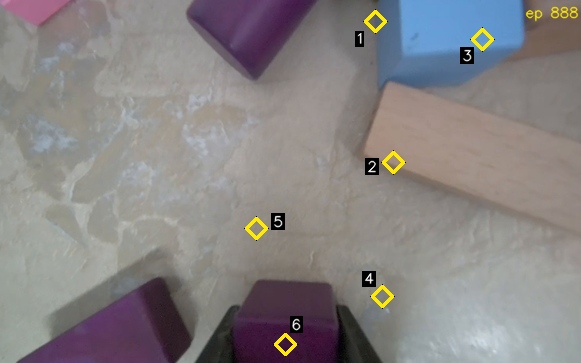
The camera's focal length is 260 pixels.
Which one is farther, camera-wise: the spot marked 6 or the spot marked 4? the spot marked 4
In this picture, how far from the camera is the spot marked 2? 86mm
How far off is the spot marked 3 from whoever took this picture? 69mm
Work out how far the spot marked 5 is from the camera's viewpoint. 106mm
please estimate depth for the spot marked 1 102mm
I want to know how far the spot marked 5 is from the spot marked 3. 90mm
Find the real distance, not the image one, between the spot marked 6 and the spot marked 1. 110mm
